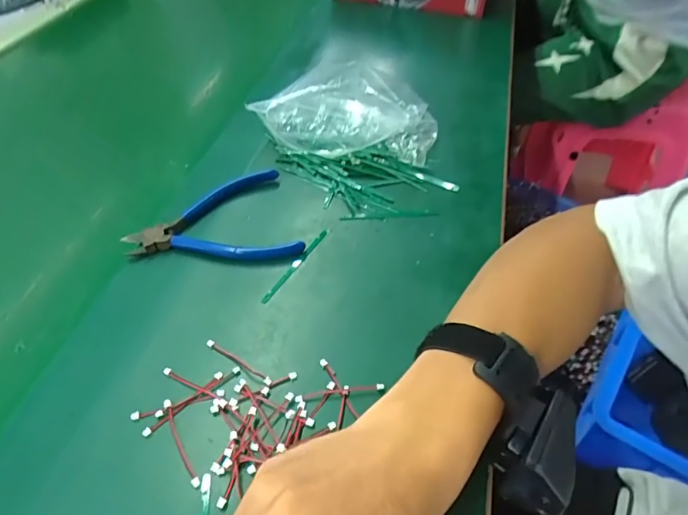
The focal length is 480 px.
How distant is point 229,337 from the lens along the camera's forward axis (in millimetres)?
341

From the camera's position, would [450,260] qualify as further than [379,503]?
Yes

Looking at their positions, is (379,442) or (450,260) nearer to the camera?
(379,442)

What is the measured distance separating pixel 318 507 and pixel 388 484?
0.115 ft

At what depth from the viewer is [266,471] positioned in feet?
0.664

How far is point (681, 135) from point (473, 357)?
1226 millimetres

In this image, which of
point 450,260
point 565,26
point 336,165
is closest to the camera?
point 450,260

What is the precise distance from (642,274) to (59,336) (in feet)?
1.296

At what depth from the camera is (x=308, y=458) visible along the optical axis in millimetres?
205

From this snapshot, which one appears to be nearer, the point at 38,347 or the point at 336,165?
the point at 38,347

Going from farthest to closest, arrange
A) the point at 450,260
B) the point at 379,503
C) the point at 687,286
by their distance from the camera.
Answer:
the point at 450,260 → the point at 687,286 → the point at 379,503

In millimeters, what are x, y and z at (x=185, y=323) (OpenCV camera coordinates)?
(-116, 48, 351)

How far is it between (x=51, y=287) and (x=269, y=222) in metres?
0.181

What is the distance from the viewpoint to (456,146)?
1.654 feet

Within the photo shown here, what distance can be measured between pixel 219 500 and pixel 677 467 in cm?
49.4

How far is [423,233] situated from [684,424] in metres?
0.510

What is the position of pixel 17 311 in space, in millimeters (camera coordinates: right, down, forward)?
(-249, 41, 364)

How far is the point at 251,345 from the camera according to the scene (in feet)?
1.108

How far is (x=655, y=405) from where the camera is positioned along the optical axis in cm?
66.7

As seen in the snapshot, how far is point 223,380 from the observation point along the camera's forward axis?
0.318 m

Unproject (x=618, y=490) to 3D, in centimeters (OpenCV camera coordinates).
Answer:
(25.6, 21.8, 44.6)

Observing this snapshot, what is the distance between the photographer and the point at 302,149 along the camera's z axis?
47.6cm

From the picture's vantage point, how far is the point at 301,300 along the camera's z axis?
366mm
